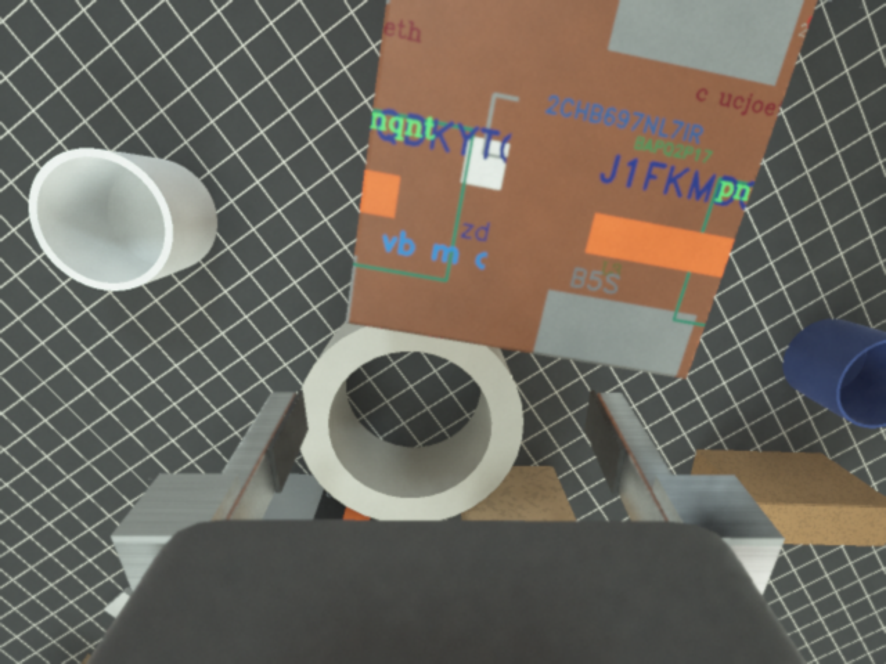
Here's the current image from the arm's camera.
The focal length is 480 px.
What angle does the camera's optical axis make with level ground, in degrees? 73°
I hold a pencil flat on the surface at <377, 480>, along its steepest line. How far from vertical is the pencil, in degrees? 0°
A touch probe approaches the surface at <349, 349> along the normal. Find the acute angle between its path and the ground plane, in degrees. 90°
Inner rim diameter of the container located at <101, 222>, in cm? 5.1 cm
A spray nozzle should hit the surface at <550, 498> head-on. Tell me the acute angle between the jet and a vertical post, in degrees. 90°
